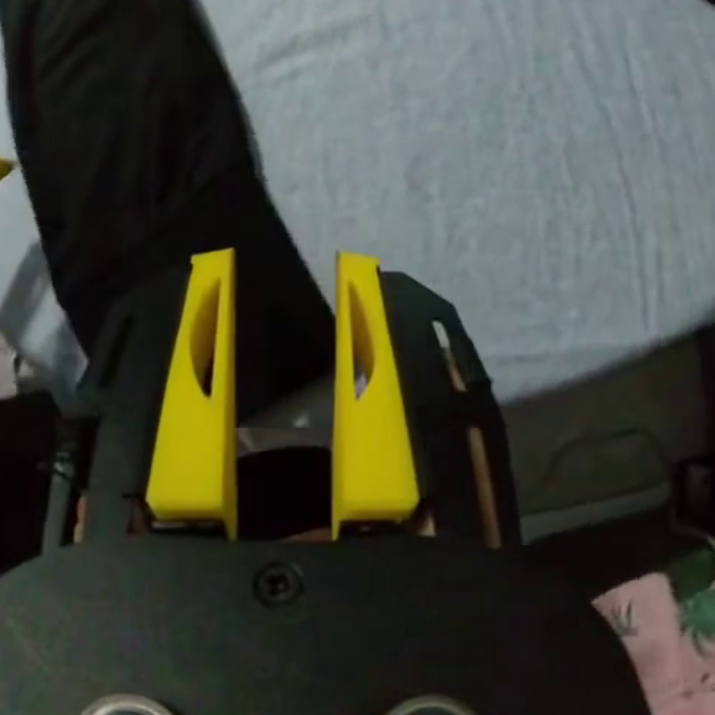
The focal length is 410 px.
the sweatpants located at (125,117) range from camera:
240 mm
z offset the spot at (597,478) from the spot at (110,578):
876 mm
the spot at (475,186) depth:
200 mm
measured depth of the spot at (519,205):
196 mm
camera-to-spot at (544,46) distance:
184 mm
